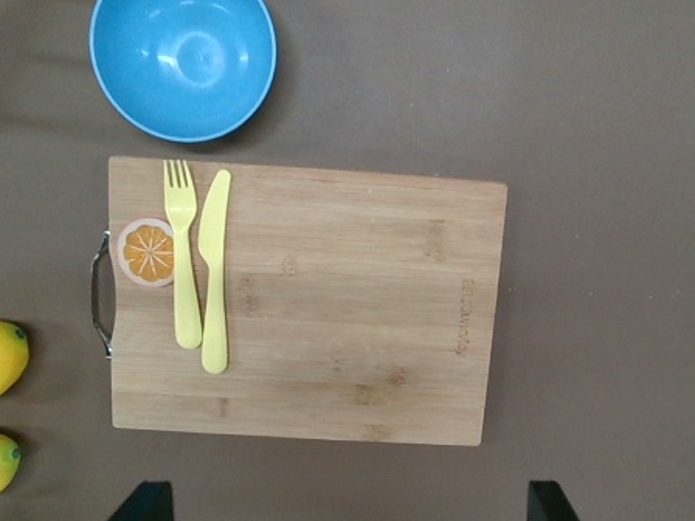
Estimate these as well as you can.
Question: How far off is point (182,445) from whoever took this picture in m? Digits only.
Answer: 0.555

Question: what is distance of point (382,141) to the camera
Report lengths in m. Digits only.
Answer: 0.507

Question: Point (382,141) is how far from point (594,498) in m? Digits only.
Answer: 0.392

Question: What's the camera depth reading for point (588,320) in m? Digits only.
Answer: 0.528

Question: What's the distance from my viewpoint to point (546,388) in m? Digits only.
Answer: 0.539

